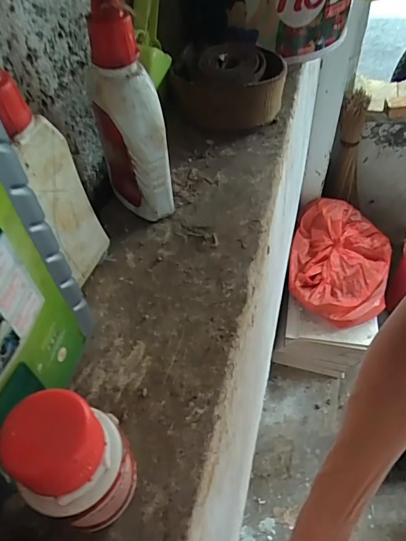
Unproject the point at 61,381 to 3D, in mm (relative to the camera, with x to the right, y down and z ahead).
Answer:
(-71, 56, 213)

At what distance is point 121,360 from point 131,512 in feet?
0.253

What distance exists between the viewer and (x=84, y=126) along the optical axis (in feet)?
1.052

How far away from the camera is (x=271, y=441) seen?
108.8 centimetres

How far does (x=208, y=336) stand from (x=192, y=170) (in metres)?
0.155

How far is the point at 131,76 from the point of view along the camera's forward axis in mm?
244

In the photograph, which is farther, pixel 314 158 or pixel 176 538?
pixel 314 158

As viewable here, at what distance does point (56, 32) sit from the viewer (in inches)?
10.39

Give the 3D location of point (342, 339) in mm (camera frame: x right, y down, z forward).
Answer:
(356, 175, 1083)

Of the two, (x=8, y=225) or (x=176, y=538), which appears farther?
(x=176, y=538)

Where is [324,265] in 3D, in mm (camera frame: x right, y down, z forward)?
(315, -12, 1103)

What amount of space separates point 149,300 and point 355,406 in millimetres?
240

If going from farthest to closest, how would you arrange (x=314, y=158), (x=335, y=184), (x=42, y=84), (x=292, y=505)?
1. (x=335, y=184)
2. (x=314, y=158)
3. (x=292, y=505)
4. (x=42, y=84)

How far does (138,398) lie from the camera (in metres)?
0.228

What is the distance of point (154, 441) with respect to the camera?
0.704 feet

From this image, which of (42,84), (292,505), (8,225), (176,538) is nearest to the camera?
(8,225)

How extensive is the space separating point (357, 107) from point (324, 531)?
1.021 m

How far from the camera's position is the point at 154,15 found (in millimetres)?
415

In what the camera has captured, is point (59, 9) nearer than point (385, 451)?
Yes

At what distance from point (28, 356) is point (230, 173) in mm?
220

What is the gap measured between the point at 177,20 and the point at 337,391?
3.381 ft

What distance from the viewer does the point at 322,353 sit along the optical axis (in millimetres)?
1121

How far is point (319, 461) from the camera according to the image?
1060 millimetres
